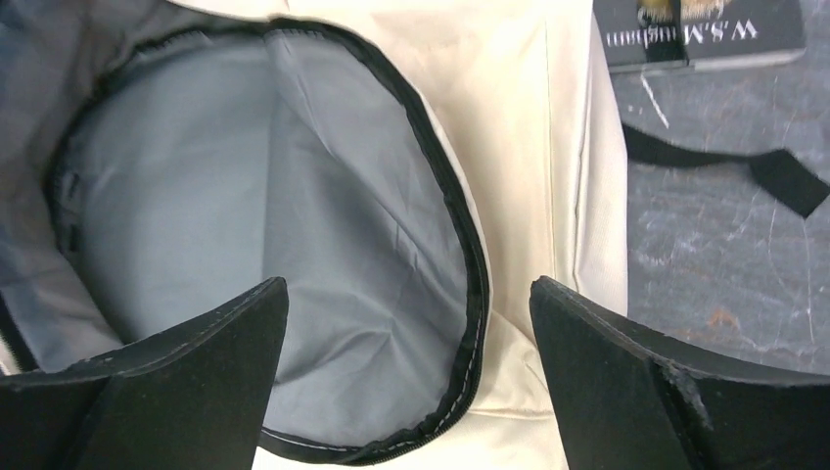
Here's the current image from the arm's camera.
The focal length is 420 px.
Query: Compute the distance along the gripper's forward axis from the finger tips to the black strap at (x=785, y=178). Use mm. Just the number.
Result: 127
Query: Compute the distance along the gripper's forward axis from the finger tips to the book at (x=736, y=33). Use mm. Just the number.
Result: 198
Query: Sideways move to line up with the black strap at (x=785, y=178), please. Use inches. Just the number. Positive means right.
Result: 9.9
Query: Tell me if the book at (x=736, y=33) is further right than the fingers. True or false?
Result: True
